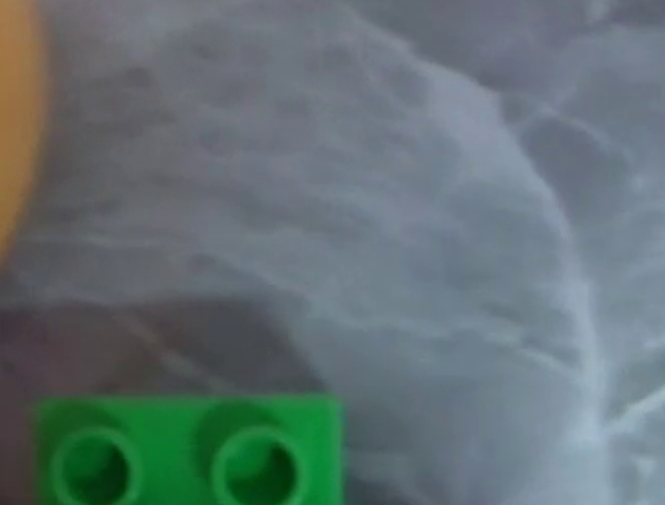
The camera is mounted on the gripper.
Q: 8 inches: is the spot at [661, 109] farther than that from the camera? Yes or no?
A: no
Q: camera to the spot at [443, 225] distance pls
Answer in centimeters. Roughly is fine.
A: 10 centimeters
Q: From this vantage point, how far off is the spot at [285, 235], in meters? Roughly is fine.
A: 0.10 meters
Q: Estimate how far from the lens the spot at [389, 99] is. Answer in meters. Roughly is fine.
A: 0.11 meters
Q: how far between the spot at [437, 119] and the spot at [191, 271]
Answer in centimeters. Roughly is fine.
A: 4 centimeters
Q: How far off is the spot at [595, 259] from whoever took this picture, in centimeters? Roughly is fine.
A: 10 centimeters
